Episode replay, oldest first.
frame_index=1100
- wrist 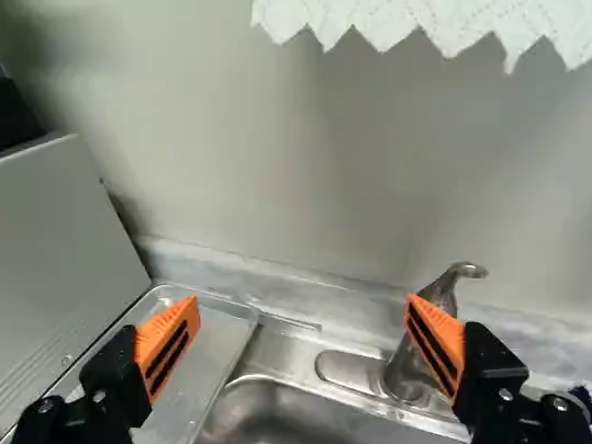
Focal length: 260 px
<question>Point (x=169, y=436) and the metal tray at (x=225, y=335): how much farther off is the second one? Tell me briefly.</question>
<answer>Approximately 4.9 inches.</answer>
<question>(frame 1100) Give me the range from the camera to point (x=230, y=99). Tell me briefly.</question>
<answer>Maybe 13.3 inches.</answer>
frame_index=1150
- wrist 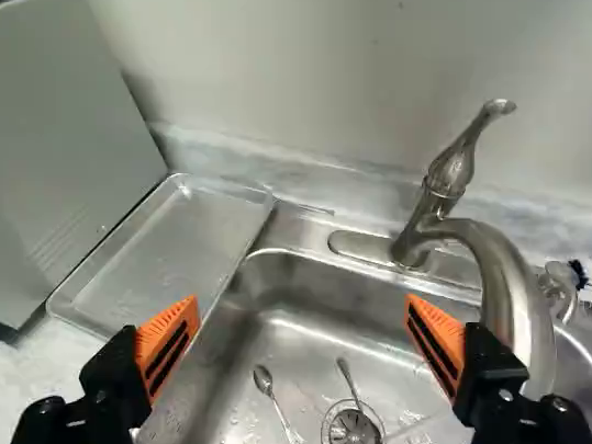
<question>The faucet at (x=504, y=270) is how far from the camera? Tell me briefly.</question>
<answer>Roughly 7.2 inches.</answer>
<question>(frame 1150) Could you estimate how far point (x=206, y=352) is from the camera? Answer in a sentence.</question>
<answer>I'd say 14.9 inches.</answer>
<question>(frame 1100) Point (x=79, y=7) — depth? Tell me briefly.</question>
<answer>About 13.1 inches from the camera.</answer>
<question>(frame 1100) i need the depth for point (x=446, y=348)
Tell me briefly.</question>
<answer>Approximately 4.8 inches.</answer>
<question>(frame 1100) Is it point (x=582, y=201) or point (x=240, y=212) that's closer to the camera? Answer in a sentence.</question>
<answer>It's point (x=582, y=201).</answer>
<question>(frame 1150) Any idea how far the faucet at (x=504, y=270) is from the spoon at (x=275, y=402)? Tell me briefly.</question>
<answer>About 18.1 inches, straight-line.</answer>
